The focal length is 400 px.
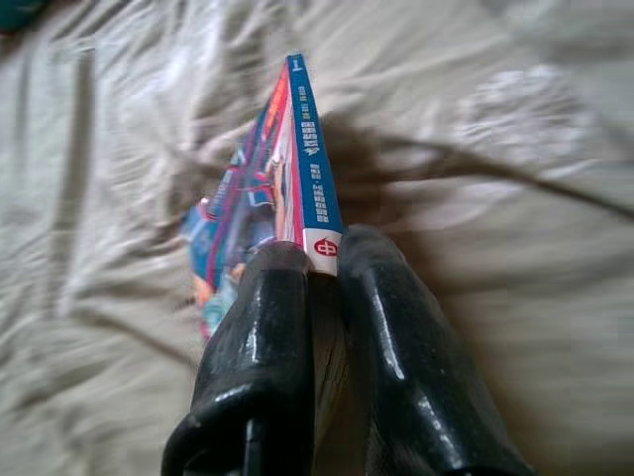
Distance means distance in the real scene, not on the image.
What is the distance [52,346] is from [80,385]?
0.198 feet

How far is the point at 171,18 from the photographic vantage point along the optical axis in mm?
462

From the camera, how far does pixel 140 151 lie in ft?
1.230

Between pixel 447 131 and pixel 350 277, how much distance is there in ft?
0.477

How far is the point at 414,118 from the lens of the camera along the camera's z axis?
21.0 centimetres

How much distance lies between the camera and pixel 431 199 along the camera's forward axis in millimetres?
187

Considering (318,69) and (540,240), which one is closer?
(540,240)

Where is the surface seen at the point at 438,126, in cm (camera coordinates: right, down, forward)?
(6.4, -5.4, 20.0)

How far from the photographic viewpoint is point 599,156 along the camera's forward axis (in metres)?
0.146

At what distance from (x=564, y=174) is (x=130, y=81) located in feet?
1.516

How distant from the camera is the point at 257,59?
1.097 ft

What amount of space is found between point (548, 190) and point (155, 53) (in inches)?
17.66

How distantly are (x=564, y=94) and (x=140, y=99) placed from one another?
40.2 centimetres

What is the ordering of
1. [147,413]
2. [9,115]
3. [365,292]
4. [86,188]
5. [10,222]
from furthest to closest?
[9,115] → [10,222] → [86,188] → [147,413] → [365,292]

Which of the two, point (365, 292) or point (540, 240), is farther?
point (540, 240)

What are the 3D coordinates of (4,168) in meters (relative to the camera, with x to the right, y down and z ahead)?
(-0.453, -0.096, 0.579)

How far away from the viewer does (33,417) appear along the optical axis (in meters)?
0.310

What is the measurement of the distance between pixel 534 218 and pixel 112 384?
27.6cm

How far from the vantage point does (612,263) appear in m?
0.137

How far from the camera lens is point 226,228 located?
0.719 feet

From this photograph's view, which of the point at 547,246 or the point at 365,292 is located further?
the point at 547,246

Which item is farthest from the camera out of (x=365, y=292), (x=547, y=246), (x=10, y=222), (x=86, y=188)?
(x=10, y=222)

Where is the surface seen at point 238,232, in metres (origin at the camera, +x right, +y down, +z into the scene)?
(-0.039, 0.000, 0.205)
